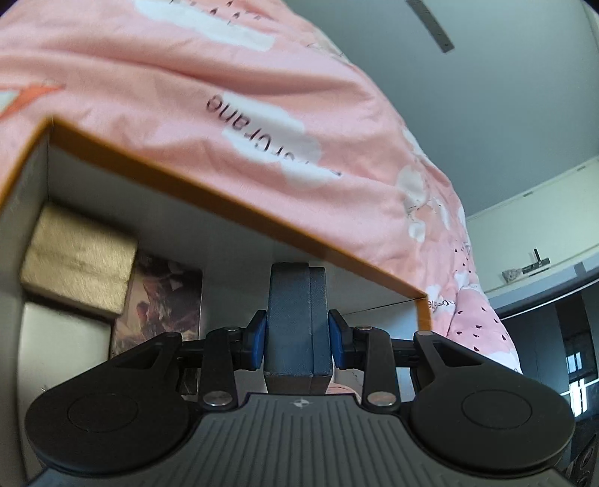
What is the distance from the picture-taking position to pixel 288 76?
11.09 inches

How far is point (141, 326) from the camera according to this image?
144 millimetres

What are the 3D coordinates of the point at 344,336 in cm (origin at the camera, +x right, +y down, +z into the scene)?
(1.8, 3.5, 11.0)

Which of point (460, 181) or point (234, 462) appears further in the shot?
point (460, 181)

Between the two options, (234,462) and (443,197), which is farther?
(443,197)

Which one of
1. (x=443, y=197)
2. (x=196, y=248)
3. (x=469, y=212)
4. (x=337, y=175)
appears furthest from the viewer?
(x=469, y=212)

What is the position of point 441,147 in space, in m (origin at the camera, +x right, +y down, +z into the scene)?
(1.081, -0.792, 1.846)

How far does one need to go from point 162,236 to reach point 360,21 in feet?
5.977

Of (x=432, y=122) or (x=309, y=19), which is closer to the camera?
(x=309, y=19)

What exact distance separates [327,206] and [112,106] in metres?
0.242

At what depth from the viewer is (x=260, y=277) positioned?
19.5cm

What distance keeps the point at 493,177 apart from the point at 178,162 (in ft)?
8.264

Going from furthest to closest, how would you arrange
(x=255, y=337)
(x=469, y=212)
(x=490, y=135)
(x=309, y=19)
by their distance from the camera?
(x=469, y=212) > (x=490, y=135) > (x=309, y=19) > (x=255, y=337)

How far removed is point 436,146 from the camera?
1851 millimetres

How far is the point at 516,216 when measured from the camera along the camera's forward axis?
1904 millimetres

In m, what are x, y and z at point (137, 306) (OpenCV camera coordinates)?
(-0.099, 0.034, 0.147)

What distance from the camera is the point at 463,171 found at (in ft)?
6.431

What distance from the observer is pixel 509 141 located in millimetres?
1628

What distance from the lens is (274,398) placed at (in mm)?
62

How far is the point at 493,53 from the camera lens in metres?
1.160

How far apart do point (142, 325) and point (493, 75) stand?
2.208 m

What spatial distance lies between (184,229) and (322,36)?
0.750m

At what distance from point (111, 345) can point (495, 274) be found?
241.5cm
